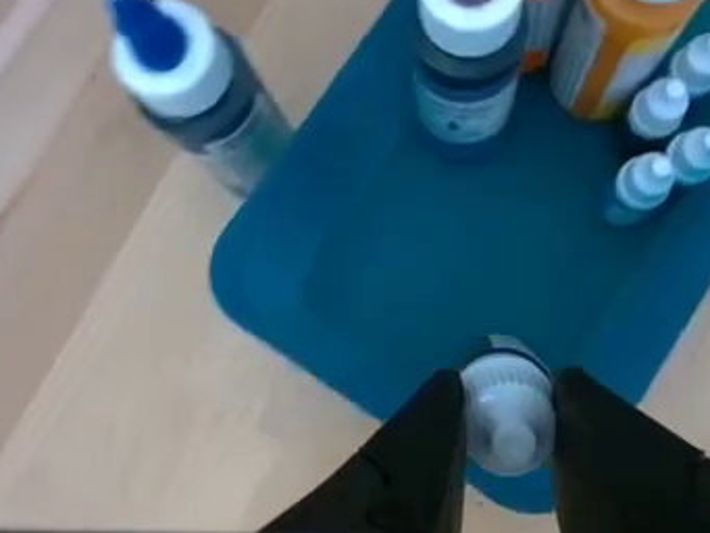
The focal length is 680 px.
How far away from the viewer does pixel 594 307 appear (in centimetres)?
25.5

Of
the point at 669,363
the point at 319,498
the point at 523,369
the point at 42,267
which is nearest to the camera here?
the point at 319,498

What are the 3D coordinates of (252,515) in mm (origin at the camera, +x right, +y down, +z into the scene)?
(-38, 95, 258)

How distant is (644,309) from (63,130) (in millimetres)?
246

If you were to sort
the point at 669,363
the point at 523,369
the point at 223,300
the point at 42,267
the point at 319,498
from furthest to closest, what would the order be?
the point at 42,267 → the point at 669,363 → the point at 223,300 → the point at 523,369 → the point at 319,498

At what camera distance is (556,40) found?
9.22 inches

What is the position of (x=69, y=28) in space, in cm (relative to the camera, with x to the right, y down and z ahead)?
(-12.0, -10.1, 30.0)

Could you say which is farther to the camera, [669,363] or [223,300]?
[669,363]

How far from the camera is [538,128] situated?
0.868ft

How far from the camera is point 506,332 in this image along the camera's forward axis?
25.7 centimetres

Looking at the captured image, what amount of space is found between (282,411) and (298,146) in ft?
0.35

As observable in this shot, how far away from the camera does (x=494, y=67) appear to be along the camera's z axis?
0.18 metres

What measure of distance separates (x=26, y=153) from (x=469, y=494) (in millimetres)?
227

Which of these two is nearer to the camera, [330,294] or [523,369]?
[523,369]

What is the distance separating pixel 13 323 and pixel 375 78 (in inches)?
6.88

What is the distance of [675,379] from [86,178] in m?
0.25

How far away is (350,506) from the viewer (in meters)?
0.06

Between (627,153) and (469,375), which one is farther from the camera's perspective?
(627,153)

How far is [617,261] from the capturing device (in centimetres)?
25.6

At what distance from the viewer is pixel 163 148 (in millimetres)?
287

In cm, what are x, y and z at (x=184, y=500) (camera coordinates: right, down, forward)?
(-6.4, 8.9, 26.2)

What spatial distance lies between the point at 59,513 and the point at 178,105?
0.17m

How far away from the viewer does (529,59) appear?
0.811ft
